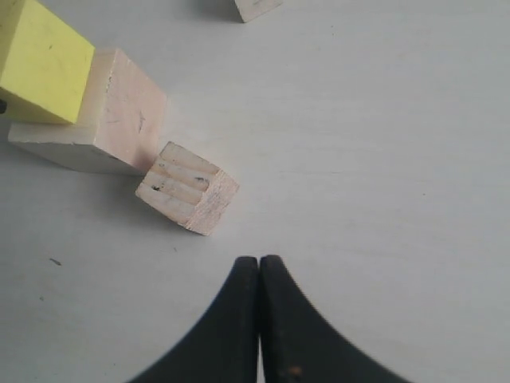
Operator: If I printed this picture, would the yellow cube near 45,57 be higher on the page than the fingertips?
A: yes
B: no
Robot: A: yes
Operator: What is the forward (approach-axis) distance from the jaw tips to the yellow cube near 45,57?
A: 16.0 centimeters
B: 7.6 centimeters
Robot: A: 16.0 centimeters
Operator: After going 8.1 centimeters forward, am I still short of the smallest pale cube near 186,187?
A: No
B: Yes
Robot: B: Yes
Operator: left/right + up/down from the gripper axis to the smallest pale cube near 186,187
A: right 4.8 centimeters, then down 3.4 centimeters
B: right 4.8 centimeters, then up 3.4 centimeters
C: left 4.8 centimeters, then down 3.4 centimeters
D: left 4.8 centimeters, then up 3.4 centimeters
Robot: C: left 4.8 centimeters, then down 3.4 centimeters
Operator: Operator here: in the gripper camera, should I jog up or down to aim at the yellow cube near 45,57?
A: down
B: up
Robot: B: up
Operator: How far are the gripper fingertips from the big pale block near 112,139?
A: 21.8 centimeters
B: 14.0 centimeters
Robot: A: 21.8 centimeters
